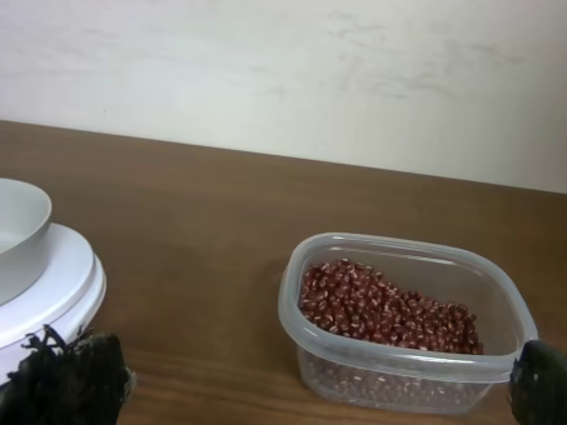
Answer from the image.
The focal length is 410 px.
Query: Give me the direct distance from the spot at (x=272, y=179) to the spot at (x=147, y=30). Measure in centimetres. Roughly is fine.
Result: 26
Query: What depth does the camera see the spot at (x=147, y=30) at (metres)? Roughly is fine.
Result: 0.57
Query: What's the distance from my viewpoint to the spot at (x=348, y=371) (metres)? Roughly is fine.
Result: 0.24
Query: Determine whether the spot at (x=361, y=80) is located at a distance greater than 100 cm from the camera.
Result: No.
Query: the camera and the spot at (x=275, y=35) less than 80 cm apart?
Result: Yes.
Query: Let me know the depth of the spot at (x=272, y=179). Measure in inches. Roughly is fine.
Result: 22
